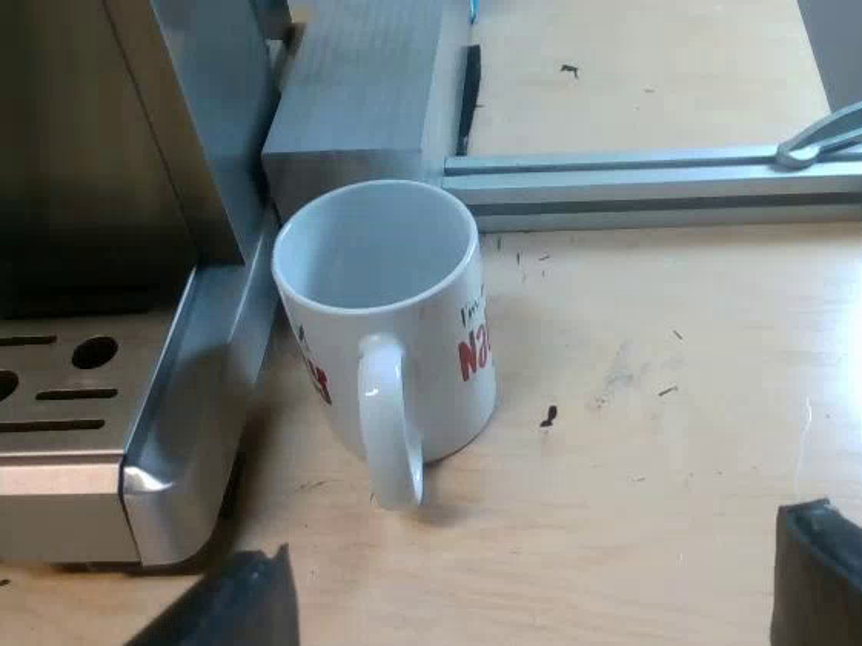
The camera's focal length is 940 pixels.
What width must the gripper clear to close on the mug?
76 mm

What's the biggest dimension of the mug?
122 mm

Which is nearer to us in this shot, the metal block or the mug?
The mug

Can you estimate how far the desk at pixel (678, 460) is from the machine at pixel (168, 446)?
209 mm

